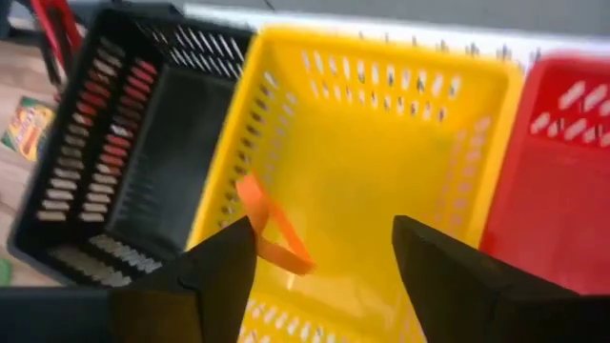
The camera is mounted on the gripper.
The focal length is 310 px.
Suppose a fan blew on the red bin at pixel x=562, y=181 from the side that faces away from the centre of the picture. Which way would it get pushed, right or left?
a) left
b) right
a)
If this image were projected onto a see-through screen, is the yellow bin at pixel x=477, y=113 on the right or left for viewers on the projector's side?
a) right
b) left
a)
Which side of the photo is the red bin at pixel x=562, y=181 on, right or left?
a) left
b) right
b)
